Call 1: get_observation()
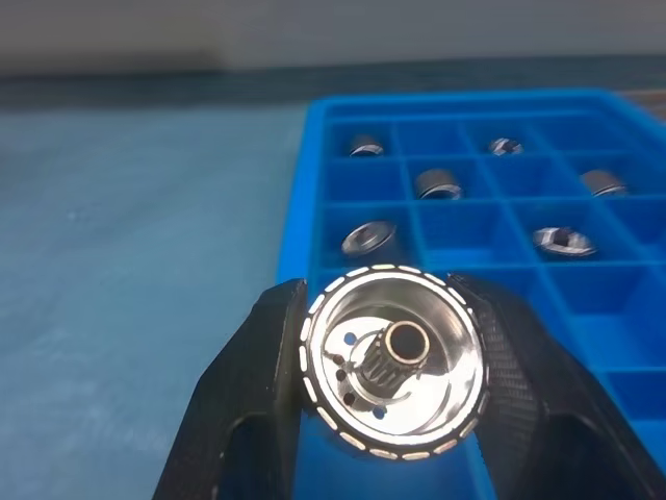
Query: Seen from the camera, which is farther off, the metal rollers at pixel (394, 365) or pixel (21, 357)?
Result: Pixel (21, 357)
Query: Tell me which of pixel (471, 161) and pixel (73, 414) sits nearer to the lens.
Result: Pixel (73, 414)
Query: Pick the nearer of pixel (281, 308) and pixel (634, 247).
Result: Pixel (281, 308)
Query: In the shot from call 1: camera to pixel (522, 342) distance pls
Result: Roughly 7.1cm
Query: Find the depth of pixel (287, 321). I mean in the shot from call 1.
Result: Roughly 7.9cm
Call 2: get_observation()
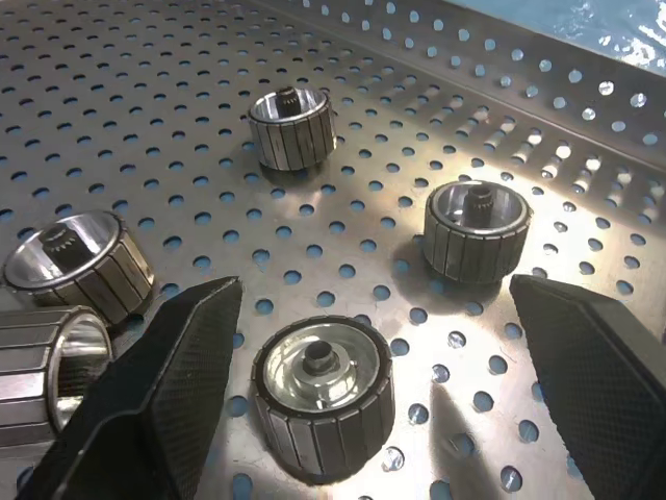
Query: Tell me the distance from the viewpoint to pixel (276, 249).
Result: Roughly 16.1cm
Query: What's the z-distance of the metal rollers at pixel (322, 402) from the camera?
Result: Roughly 10.1cm
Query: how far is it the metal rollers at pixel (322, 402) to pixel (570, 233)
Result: Roughly 13.1cm
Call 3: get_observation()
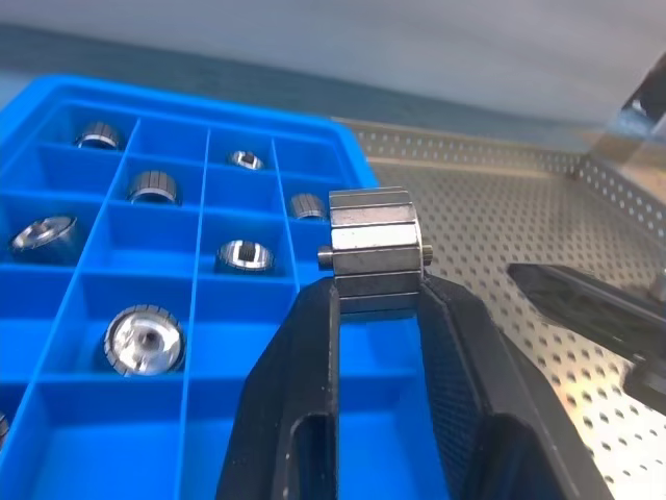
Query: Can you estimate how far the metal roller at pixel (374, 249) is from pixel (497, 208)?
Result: Roughly 39.7cm
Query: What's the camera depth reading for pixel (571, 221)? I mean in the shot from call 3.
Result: Roughly 47.6cm
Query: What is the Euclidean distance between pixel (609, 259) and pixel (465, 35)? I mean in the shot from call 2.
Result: Roughly 14.2cm
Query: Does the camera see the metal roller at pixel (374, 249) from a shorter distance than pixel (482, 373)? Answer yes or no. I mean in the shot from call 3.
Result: No
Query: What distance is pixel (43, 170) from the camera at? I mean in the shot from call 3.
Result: Roughly 25.0cm
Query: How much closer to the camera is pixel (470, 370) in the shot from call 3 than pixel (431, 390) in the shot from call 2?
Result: 6.5cm
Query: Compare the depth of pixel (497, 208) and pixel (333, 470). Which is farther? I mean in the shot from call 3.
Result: Pixel (497, 208)
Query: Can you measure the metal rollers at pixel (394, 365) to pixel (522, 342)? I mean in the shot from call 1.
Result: Roughly 2.3cm
